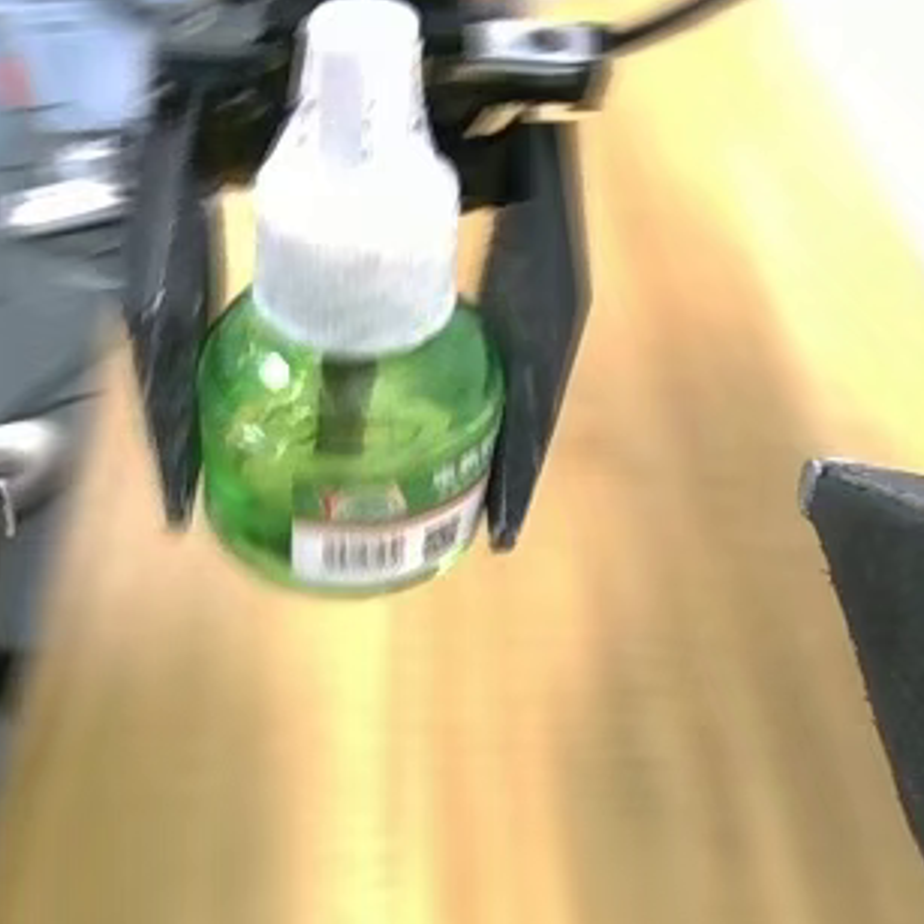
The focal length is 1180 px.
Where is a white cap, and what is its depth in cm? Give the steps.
Position in the image: (356, 194)
Opposite edges: (257, 176), (455, 176)
Apparent size = 455 − 257 = 198 px
Physical size ≈ 2.3 cm
Depth = focal length × physical size / apparent size = 1180 × 2.3 / 198 = 13.7 cm
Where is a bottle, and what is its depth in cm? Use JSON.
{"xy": [350, 380], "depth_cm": 14.7}
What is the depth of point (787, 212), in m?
0.448
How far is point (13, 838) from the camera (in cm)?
30.9
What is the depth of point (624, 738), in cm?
30.5
